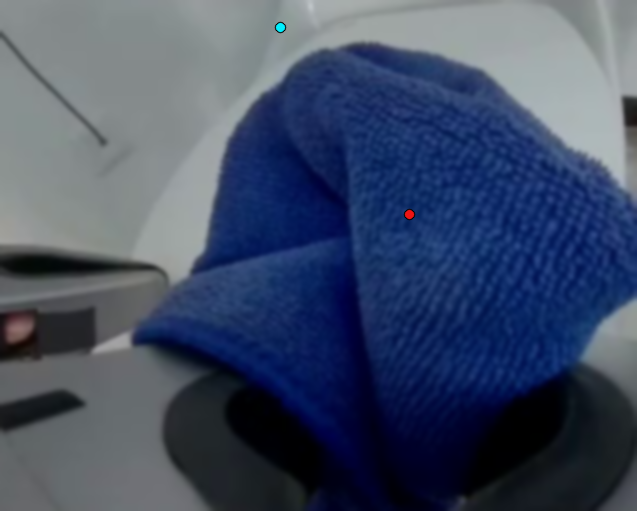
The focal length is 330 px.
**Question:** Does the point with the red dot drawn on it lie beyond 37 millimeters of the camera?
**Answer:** Yes

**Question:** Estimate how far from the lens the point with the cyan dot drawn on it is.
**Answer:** Approx. 399 millimeters

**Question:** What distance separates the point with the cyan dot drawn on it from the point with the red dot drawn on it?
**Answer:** Approx. 459 millimeters

